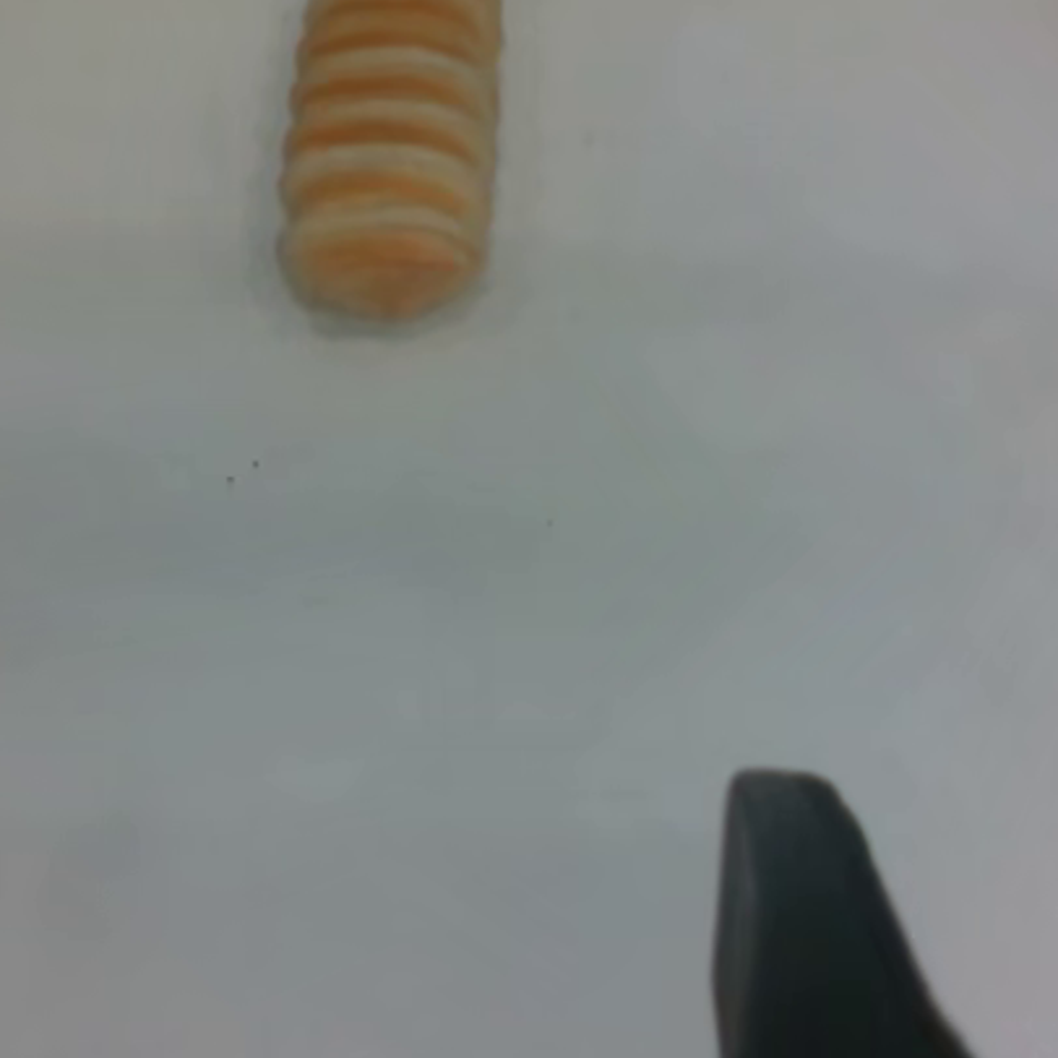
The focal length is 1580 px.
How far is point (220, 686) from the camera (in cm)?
44.1
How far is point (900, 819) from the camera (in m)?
0.426
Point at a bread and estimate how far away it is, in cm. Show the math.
Pixel: (392, 147)
Endpoints: (292, 105), (495, 117)
Size in pixels = sqrt((495 - 292)^2 + (117 - 105)^2) = 203 px
Physical size ≈ 6.2 cm
Distance from the camera = focal length * physical size / size in pixels = 1580 * 6.2 / 203 = 48.3 cm
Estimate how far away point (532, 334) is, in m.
0.490
